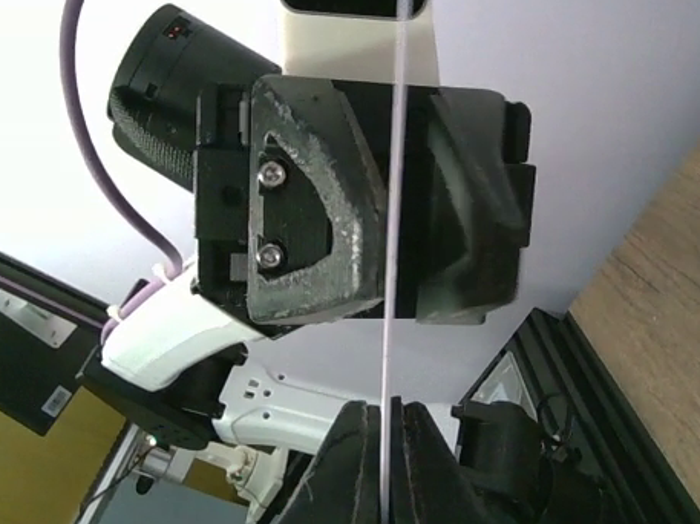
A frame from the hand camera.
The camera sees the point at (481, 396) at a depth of 80.0 centimetres.
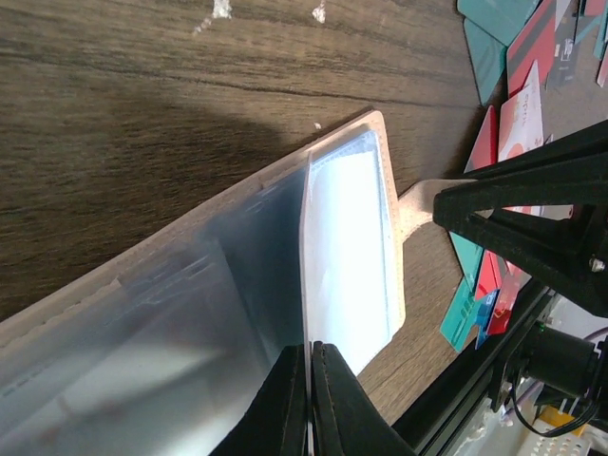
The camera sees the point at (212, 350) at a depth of 9.2 centimetres.
